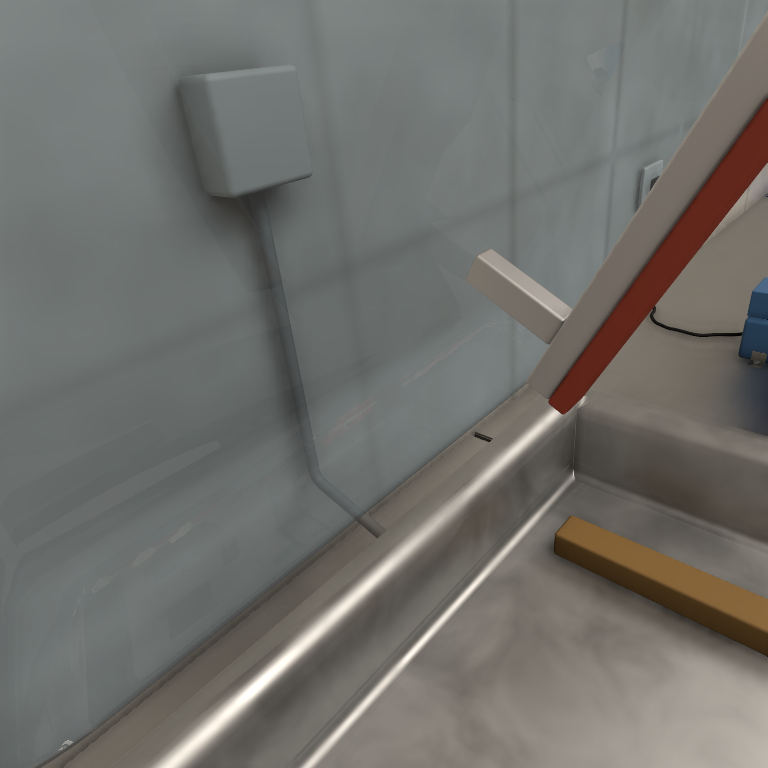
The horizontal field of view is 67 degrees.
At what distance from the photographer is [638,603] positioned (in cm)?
35.7

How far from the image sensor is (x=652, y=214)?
0.262m

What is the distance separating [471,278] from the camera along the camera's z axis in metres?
0.349

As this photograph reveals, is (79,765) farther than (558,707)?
Yes

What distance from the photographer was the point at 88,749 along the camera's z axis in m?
0.489

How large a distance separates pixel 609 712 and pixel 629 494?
0.575ft

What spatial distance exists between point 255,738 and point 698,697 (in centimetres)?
22.5

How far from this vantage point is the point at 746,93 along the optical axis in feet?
0.723

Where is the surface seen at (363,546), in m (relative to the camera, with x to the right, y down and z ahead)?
(-0.023, 0.184, 0.660)

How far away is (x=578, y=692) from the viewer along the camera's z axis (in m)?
0.312

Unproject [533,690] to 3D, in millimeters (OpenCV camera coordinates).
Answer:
(81, 166, 316)

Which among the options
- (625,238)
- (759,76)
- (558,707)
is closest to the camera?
(759,76)

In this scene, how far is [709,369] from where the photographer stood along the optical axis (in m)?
0.913

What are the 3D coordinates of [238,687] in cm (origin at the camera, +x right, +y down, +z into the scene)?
(-6.5, 13.5, 25.9)

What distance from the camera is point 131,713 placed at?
1.683 ft

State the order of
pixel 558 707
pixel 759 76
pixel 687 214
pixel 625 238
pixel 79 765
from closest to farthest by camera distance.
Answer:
pixel 759 76 → pixel 687 214 → pixel 625 238 → pixel 558 707 → pixel 79 765

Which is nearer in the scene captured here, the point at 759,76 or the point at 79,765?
the point at 759,76

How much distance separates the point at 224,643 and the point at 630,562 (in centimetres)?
39.6

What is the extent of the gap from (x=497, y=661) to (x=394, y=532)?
94 millimetres

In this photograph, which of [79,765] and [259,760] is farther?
[79,765]

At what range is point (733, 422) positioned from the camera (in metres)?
0.787

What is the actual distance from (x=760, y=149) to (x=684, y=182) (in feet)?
0.097

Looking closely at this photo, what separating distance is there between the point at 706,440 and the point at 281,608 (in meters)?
0.427
